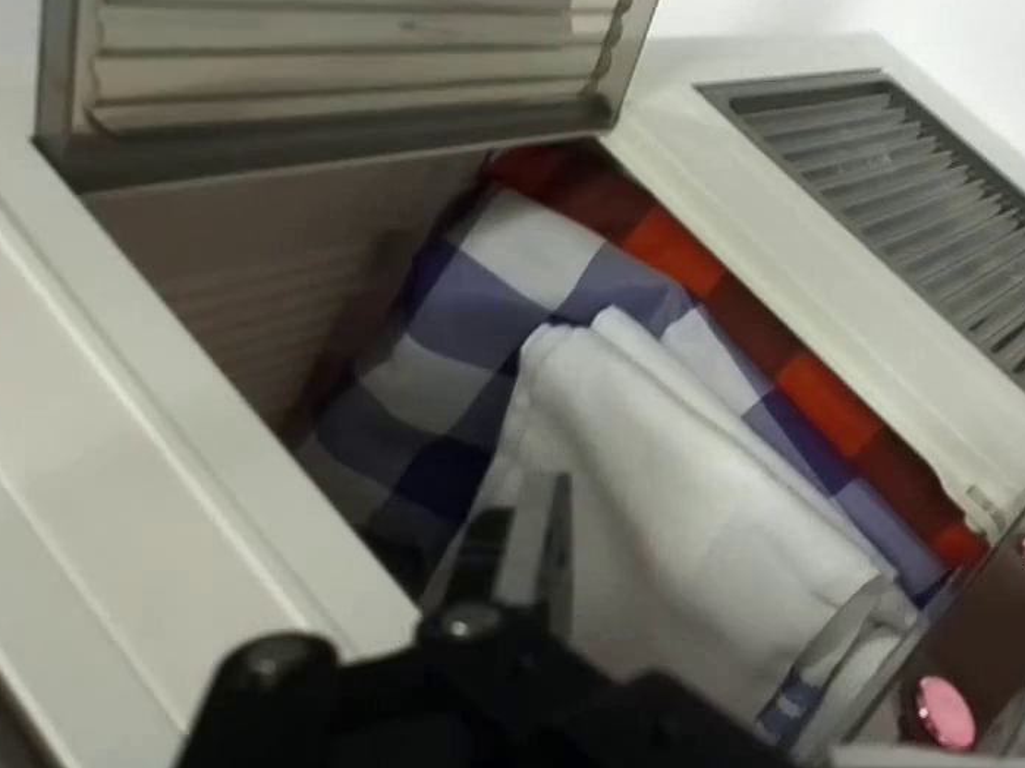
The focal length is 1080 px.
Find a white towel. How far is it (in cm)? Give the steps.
Pixel: (720, 567)
Endpoints: (515, 389), (795, 669)
Size in pixels = √((795 - 515)² + (669 - 389)²) = 396 px
Physical size ≈ 14.7 cm
Distance = focal length × physical size / size in pixels = 1080 × 14.7 / 396 = 40.1 cm
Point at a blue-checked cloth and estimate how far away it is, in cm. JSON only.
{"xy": [518, 271], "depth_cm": 41.4}
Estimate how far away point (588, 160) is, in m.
0.412
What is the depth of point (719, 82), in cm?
50.8
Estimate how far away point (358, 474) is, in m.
0.457
